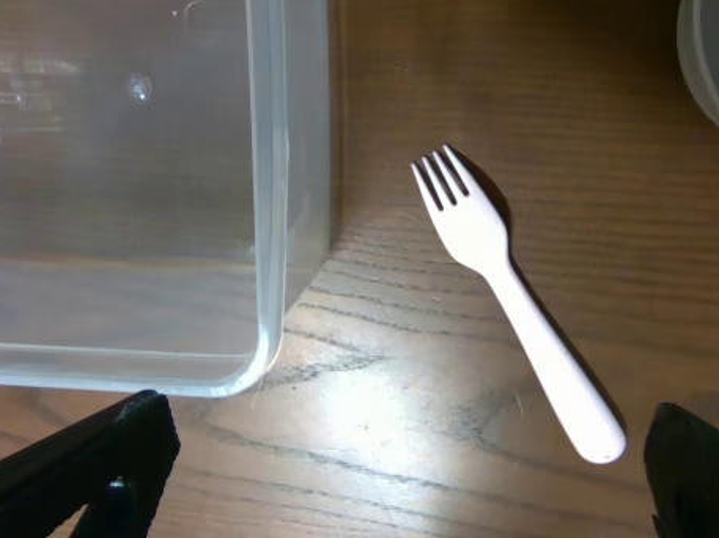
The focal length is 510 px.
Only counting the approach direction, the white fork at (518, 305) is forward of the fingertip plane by 0.123 m.
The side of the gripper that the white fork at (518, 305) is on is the right.
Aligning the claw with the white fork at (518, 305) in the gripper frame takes 0.050 m to the right and 0.043 m down.
